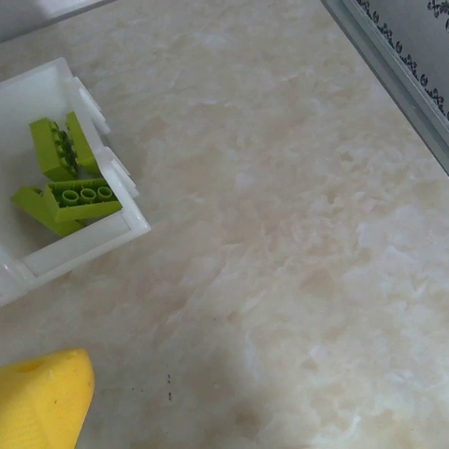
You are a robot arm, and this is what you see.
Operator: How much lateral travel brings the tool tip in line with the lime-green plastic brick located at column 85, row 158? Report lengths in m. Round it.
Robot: Left: 0.18 m
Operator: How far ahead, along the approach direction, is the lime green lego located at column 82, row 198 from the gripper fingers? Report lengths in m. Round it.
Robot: Around 0.25 m
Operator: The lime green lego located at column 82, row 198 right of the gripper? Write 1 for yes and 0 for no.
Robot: 0
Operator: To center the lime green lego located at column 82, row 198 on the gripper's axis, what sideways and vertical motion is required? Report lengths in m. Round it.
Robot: Left: 0.17 m, down: 0.05 m
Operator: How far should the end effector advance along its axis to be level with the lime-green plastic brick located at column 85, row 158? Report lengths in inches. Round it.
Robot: Around 11 in
